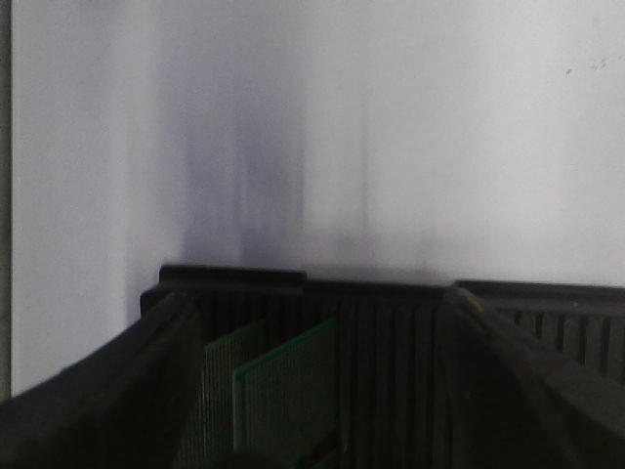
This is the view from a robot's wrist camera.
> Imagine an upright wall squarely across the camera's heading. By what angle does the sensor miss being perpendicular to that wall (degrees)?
11
